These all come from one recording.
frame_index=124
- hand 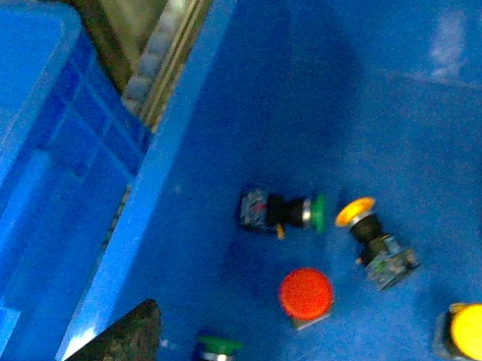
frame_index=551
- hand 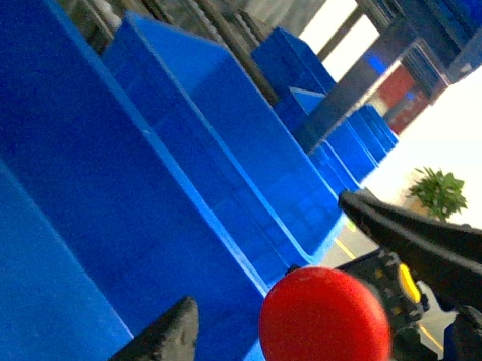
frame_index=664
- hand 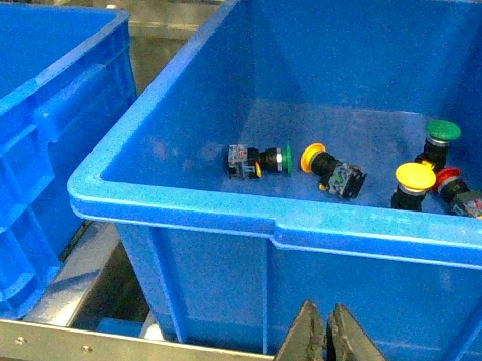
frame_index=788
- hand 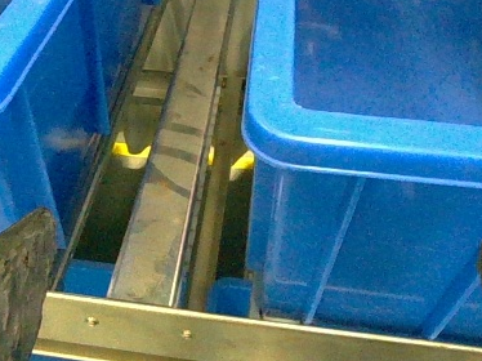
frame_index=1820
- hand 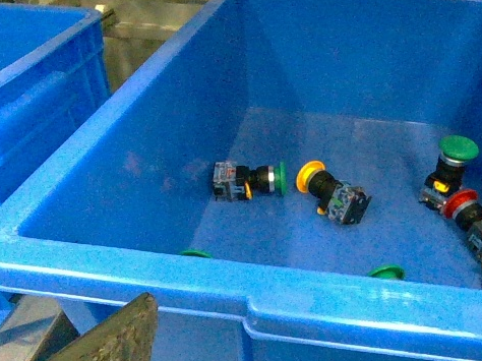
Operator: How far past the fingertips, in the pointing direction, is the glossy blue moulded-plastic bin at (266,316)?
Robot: 2.9 cm.
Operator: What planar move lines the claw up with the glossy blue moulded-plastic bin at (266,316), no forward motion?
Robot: 1.5 cm to the left, 2.8 cm down.
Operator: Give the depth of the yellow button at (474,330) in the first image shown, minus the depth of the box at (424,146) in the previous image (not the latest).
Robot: 11.1 cm.
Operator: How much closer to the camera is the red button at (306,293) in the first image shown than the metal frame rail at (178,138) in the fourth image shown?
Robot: 8.2 cm.
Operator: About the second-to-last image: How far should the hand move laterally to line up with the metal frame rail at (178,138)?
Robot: 3.7 cm to the left.
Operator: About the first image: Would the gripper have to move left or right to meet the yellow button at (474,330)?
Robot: Right.
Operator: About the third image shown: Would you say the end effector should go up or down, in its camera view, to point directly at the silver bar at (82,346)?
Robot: Down.
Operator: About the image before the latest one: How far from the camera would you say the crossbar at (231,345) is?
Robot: 28.0 cm.
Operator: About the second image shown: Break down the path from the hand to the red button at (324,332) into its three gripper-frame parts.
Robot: 0.3 cm to the right, 2.1 cm down, 1.3 cm forward.
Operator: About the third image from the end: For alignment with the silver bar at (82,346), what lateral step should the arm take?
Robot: 16.4 cm to the left.
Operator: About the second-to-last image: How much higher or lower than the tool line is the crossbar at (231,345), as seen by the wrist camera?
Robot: 17.7 cm down.
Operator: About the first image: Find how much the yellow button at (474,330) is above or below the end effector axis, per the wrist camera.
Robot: 13.8 cm down.
